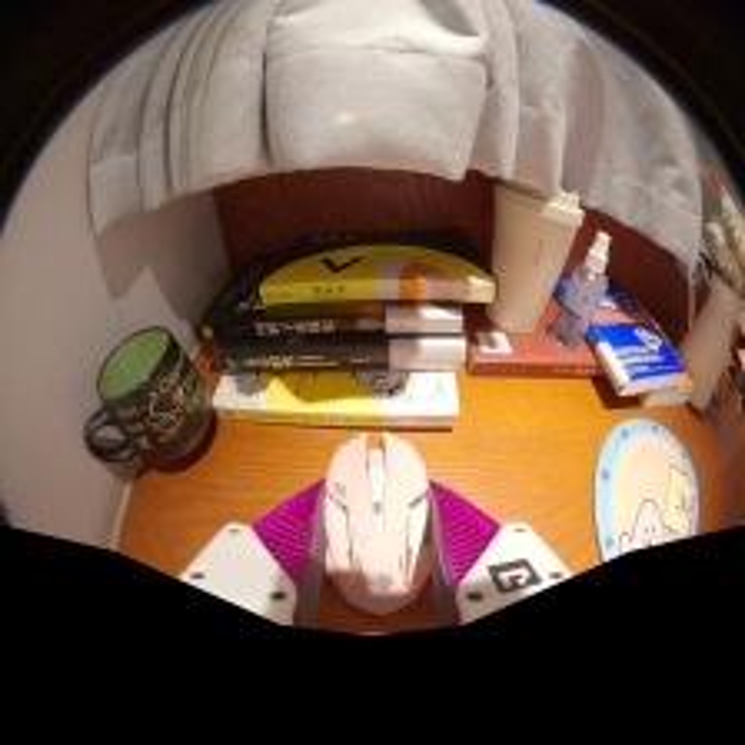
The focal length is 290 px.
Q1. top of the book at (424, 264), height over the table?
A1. Its top is 96 mm up.

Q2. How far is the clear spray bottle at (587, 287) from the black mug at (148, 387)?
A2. approx 372 mm

